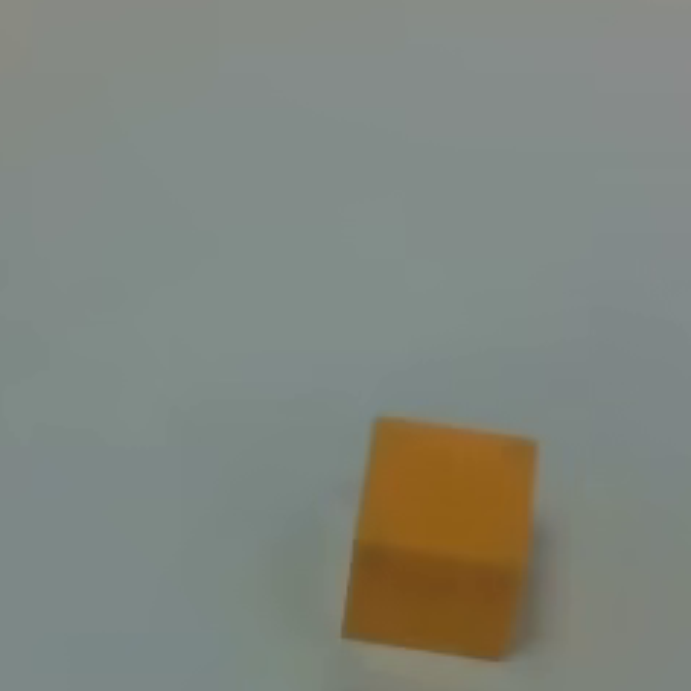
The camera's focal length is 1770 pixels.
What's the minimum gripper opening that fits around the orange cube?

about 4.0 centimetres

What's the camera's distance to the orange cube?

about 41.5 centimetres

